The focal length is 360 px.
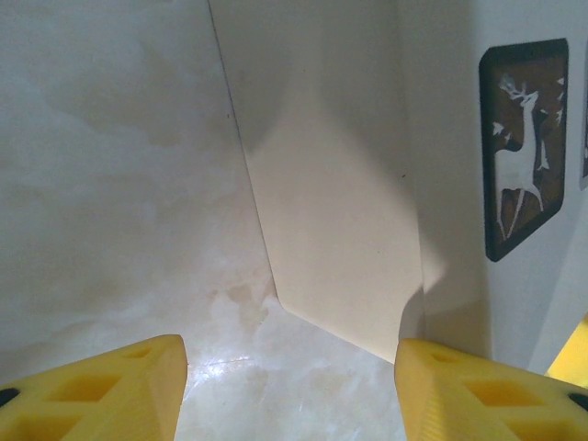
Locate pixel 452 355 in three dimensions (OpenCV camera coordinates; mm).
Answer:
(37, 29, 80)

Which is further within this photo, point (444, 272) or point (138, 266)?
point (138, 266)

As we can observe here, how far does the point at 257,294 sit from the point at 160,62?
0.086m

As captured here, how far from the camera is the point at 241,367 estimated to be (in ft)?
0.452

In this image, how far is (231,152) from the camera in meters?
0.125

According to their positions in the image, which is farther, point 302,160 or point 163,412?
point 302,160

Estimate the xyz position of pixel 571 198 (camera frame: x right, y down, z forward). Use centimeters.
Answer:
(8.3, -0.7, 10.5)

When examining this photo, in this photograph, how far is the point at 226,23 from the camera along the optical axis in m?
0.111

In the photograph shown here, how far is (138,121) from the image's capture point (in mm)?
106

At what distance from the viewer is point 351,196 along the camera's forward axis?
0.322 feet

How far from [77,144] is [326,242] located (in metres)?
0.076

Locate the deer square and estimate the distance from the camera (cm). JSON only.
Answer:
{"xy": [524, 148], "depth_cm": 8.1}

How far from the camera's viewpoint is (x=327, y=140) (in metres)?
0.098

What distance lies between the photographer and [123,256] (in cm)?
10.7

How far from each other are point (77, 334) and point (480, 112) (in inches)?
4.54

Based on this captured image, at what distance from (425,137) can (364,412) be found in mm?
164

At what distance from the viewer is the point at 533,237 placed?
0.301 feet

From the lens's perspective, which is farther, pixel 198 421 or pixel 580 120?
pixel 198 421
